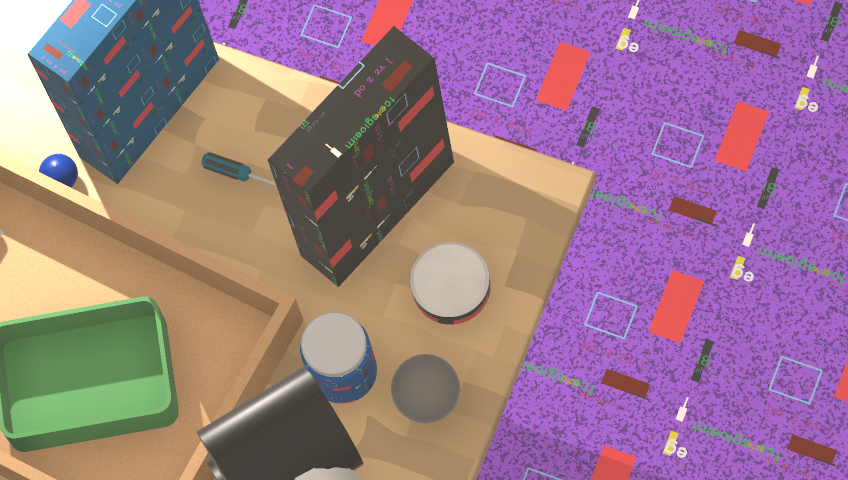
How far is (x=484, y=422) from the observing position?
325.3 centimetres

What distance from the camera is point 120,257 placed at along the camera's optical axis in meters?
3.344

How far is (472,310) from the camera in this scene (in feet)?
10.715

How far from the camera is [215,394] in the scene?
3.283m

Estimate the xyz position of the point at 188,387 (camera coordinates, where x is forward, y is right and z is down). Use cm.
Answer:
(328.8, -25.3, 15.9)

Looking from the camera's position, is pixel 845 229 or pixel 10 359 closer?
pixel 10 359

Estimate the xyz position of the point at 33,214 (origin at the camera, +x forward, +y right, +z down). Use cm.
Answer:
(336.9, -43.0, -2.8)

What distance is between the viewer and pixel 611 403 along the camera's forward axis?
4076mm

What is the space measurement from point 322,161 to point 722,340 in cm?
117.7

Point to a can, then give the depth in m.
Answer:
(450, 283), 3.271 m

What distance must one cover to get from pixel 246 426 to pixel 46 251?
73.9cm

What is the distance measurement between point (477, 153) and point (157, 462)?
1.596 feet

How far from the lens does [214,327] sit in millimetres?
3309

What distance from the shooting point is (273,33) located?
14.082 ft

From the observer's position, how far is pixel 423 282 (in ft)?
10.741

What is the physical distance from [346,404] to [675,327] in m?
0.934

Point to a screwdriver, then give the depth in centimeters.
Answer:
(230, 168), 335.2 centimeters

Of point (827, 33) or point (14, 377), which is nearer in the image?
point (14, 377)
